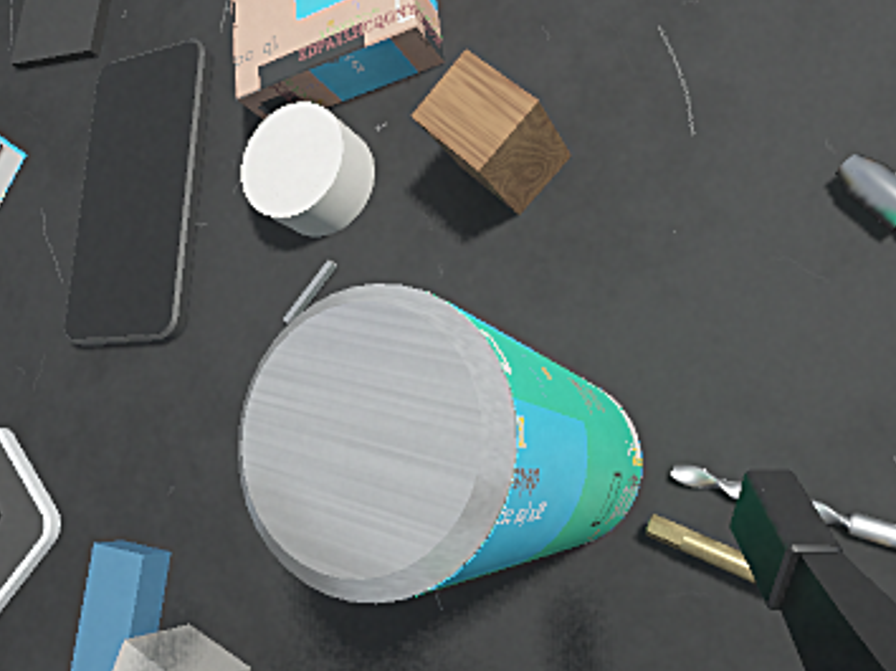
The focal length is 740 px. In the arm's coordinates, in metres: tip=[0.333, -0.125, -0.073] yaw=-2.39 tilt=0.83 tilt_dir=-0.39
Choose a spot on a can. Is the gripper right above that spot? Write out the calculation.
Can: at (423, 449)
Where the gripper would land if lowered straight down: (387, 493)
Error right in the picture ~ 0.006 m
Error up in the picture ~ 0.007 m
Picture right, in the arm's axes = (cos(yaw), sin(yaw)) = (cos(-2.39), sin(-2.39)) = (-0.731, -0.683)
Picture up, in the arm's axes = (-sin(yaw), cos(yaw)) = (0.683, -0.731)
Move = error right * picture right + error up * picture up = 0.006 * (-0.731, -0.683) + 0.007 * (0.683, -0.731) = (0.000, -0.009) m
New position = tip + move = (0.333, -0.125) + (0.000, -0.009) = (0.333, -0.134) m
Length of the move = sqrt(0.000**2 + (-0.009)**2) = 0.009 m
Lined up (within 0.02 m)? 0.009 < 0.02, so yes
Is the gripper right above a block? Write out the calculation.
Block: at (494, 130)
Where the gripper would land if lowered straight down: (387, 493)
Error right in the picture ~ -0.014 m, ignoring height (the point only appears right of the landing spot because of the viewpoint)
Error up in the picture ~ 0.107 m
Picture right, in the arm's axes = (cos(yaw), sin(yaw)) = (cos(-2.39), sin(-2.39)) = (-0.731, -0.683)
Picture up, in the arm's axes = (-sin(yaw), cos(yaw)) = (0.683, -0.731)
Move = error right * picture right + error up * picture up = -0.014 * (-0.731, -0.683) + 0.107 * (0.683, -0.731) = (0.083, -0.069) m
New position = tip + move = (0.333, -0.125) + (0.083, -0.069) = (0.416, -0.194) m
Length of the move = sqrt(0.083**2 + (-0.069)**2) = 0.108 m
Lined up (within 0.02 m)? 0.108 >= 0.02, so no
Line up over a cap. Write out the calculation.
Cap: at (307, 170)
Where the gripper would land if lowered straight down: (387, 493)
Error right in the picture ~ -0.092 m
Error up in the picture ~ 0.115 m
Picture right, in the arm's axes = (cos(yaw), sin(yaw)) = (cos(-2.39), sin(-2.39)) = (-0.731, -0.683)
Picture up, in the arm's axes = (-sin(yaw), cos(yaw)) = (0.683, -0.731)
Move = error right * picture right + error up * picture up = -0.092 * (-0.731, -0.683) + 0.115 * (0.683, -0.731) = (0.146, -0.021) m
New position = tip + move = (0.333, -0.125) + (0.146, -0.021) = (0.479, -0.146) m
Length of the move = sqrt(0.146**2 + (-0.021)**2) = 0.148 m
Lined up already (within 0.02 m)? 0.148 >= 0.02, so no
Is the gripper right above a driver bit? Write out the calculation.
Driver bit: at (310, 292)
Where the gripper would land if lowered straight down: (387, 493)
Error right in the picture ~ -0.102 m
Error up in the picture ~ 0.074 m
Picture right, in the arm's axes = (cos(yaw), sin(yaw)) = (cos(-2.39), sin(-2.39)) = (-0.731, -0.683)
Picture up, in the arm's axes = (-sin(yaw), cos(yaw)) = (0.683, -0.731)
Move = error right * picture right + error up * picture up = -0.102 * (-0.731, -0.683) + 0.074 * (0.683, -0.731) = (0.125, 0.016) m
New position = tip + move = (0.333, -0.125) + (0.125, 0.016) = (0.458, -0.109) m
Length of the move = sqrt(0.125**2 + 0.016**2) = 0.126 m
Lined up (within 0.02 m)? 0.126 >= 0.02, so no
